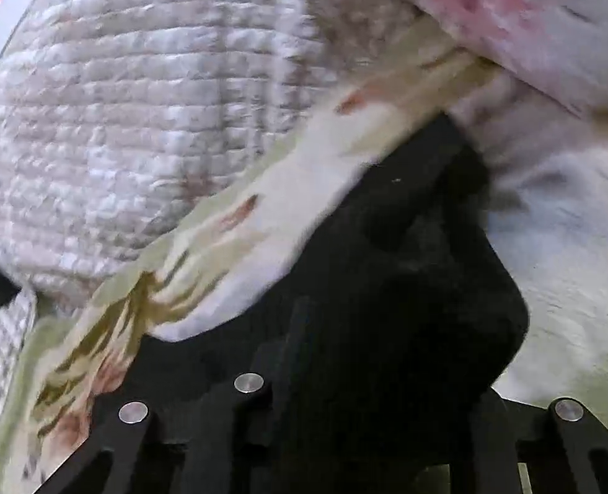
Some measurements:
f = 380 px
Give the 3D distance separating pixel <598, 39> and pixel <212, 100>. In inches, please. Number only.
18
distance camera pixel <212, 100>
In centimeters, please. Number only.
47
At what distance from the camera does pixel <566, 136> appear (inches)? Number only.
6
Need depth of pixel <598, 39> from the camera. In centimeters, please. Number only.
11
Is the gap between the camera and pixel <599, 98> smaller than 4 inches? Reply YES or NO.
NO
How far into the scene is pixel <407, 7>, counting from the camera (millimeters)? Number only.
408
